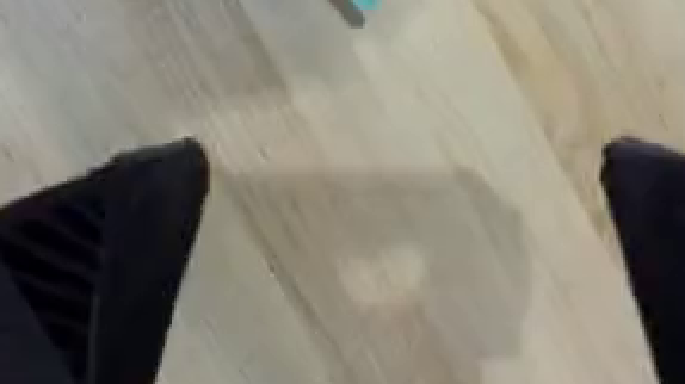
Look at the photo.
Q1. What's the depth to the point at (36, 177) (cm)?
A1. Around 35.3 centimeters.

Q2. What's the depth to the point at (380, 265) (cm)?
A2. Around 38.5 centimeters.

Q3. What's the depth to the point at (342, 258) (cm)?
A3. Around 38.1 centimeters.

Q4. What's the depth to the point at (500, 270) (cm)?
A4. Around 39.7 centimeters.

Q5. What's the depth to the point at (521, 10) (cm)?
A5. Around 39.0 centimeters.

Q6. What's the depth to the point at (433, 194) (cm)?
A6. Around 38.8 centimeters.

